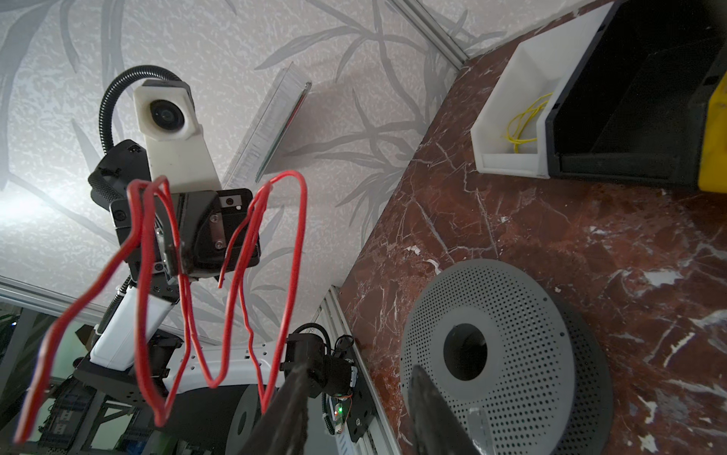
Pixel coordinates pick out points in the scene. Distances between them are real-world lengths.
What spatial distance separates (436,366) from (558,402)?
0.122 m

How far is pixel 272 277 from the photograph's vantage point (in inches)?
30.14

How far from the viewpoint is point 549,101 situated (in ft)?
0.988

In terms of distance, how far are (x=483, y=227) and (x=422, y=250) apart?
0.132 metres

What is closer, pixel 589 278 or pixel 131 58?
pixel 589 278

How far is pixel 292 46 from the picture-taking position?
2.069ft

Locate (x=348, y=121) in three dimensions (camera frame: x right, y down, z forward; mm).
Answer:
(-15, -280, 713)

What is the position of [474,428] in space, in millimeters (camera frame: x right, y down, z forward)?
(111, 171, 235)

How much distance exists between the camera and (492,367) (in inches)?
9.60

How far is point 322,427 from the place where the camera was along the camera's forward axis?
539mm

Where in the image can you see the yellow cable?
[523, 122]

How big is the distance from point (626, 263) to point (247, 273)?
763 mm

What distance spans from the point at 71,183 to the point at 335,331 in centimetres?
69.3

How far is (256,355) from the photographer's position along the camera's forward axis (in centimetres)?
45.9

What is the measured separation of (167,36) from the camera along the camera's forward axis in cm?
55.9

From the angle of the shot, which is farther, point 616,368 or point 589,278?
point 589,278

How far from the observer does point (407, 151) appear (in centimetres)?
78.0

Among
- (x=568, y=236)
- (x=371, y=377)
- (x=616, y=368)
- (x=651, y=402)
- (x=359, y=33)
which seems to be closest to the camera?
(x=651, y=402)
